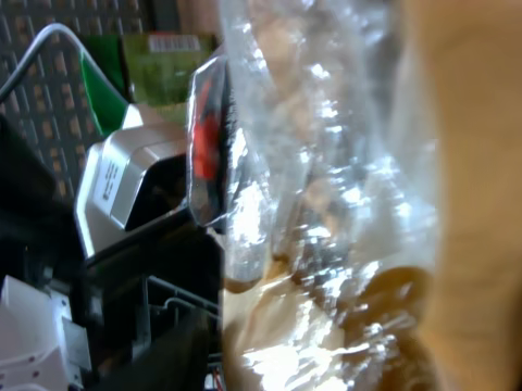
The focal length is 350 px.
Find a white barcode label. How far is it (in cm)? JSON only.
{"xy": [163, 43], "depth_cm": 22.3}
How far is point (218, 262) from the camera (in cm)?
18.8
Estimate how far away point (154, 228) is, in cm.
18.7
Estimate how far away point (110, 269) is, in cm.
16.1
